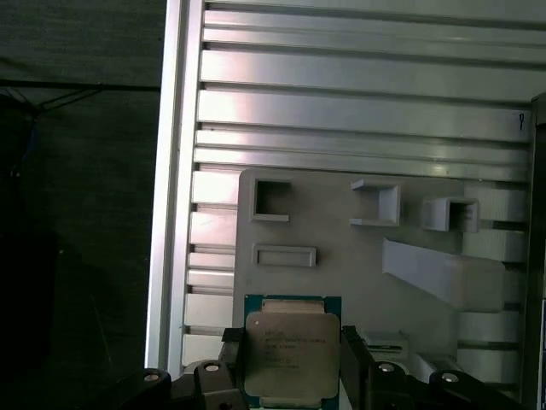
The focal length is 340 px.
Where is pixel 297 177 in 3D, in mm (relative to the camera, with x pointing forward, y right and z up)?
(325, 25, 30)

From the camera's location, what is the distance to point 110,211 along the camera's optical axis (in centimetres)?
117.7

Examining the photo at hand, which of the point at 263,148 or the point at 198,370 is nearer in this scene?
the point at 198,370

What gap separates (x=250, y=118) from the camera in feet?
1.089

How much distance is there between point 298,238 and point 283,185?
0.052 metres

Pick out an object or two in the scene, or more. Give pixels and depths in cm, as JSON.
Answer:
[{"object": "cpu", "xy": [293, 358], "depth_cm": 15.1}]

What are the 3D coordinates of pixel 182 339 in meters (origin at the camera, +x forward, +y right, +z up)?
(0.330, -0.087, -0.128)

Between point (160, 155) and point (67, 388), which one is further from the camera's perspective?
point (67, 388)

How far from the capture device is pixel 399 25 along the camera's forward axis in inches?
13.14

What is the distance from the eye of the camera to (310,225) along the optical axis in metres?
0.324

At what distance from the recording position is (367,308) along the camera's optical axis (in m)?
0.323

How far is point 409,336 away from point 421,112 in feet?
0.719

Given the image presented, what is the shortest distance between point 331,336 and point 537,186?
286 mm

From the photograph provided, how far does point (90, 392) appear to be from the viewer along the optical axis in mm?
1166

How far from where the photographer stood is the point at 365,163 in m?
0.332

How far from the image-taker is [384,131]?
1.090 ft

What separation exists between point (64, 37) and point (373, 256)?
1391mm

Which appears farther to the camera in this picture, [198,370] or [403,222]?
[403,222]
